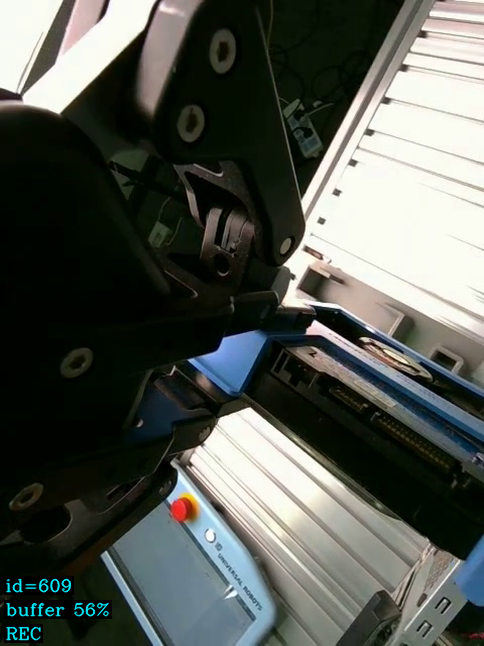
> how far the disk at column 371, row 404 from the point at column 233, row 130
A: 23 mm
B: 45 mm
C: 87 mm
C
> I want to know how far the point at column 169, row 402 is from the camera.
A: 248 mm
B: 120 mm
B
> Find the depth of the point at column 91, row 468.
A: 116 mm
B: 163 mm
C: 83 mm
C
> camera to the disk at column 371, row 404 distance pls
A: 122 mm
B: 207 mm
A
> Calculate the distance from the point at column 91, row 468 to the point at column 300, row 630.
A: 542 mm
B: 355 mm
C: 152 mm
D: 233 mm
A
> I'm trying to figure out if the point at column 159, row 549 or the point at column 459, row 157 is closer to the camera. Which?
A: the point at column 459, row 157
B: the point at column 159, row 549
A
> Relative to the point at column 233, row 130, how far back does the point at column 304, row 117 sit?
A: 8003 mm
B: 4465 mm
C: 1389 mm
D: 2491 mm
C
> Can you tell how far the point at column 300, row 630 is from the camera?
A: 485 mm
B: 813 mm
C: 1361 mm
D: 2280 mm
A
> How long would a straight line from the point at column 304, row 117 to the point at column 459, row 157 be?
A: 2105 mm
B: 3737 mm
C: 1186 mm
C
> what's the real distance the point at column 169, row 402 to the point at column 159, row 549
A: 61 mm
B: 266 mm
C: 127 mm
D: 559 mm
D
